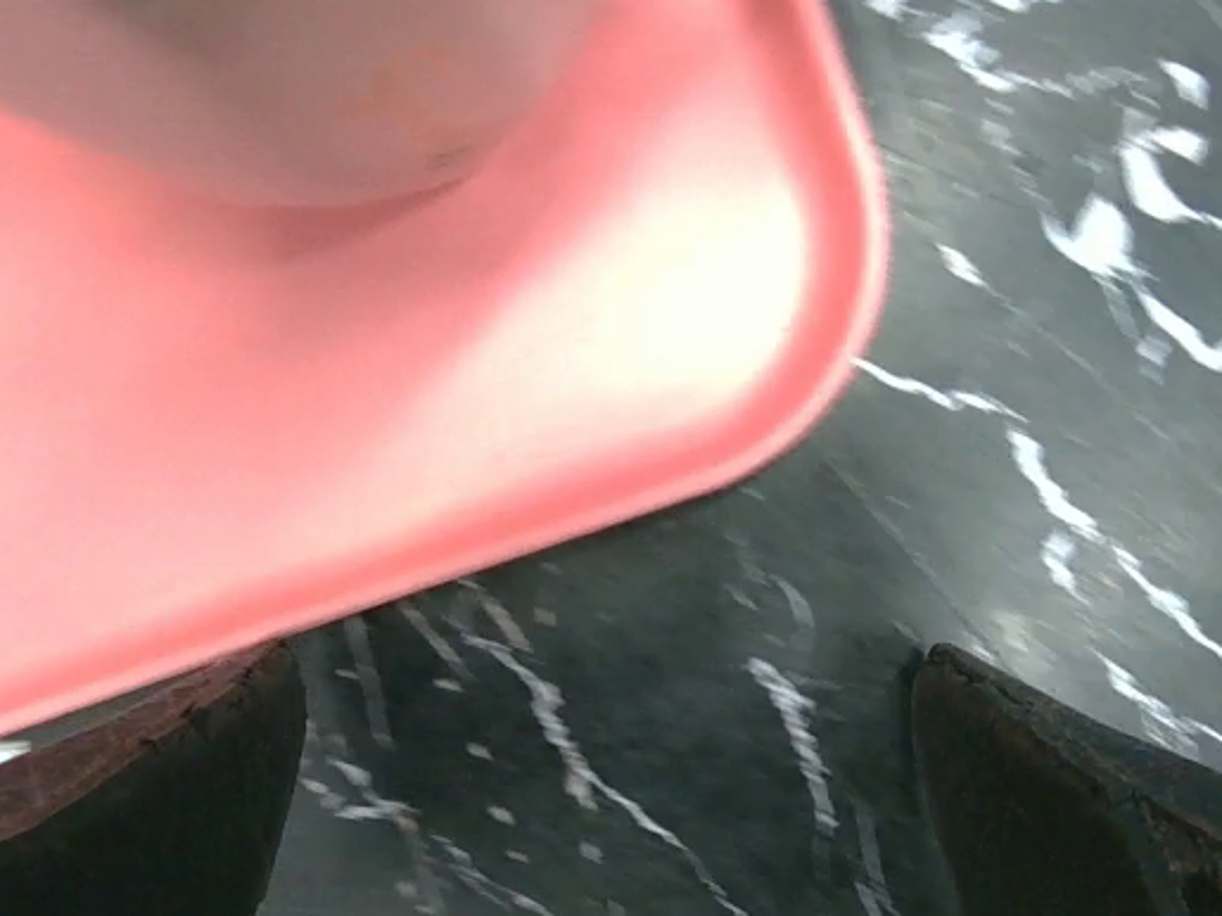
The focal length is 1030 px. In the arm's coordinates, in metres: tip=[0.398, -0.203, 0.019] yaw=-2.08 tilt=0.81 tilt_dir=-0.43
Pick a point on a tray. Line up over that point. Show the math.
Tray: pixel (145, 421)
Going straight down, the gripper lands at: (606, 658)
Offset right in the image ≈ -0.071 m
Offset up in the image ≈ 0.036 m
Image right, in the arm's axes = (cos(yaw), sin(yaw)) = (cos(-2.08), sin(-2.08)) = (-0.487, -0.873)
Image up, in the arm's axes = (-sin(yaw), cos(yaw)) = (0.873, -0.487)
Move = offset right × image right + offset up × image up = -0.071 × (-0.487, -0.873) + 0.036 × (0.873, -0.487) = (0.066, 0.044) m
New position = tip + move = (0.398, -0.203) + (0.066, 0.044) = (0.464, -0.159) m
Length of the move = √(0.066² + 0.044²) = 0.079 m
Lined up already (within 0.02 m)? 0.079 ≥ 0.02, so no
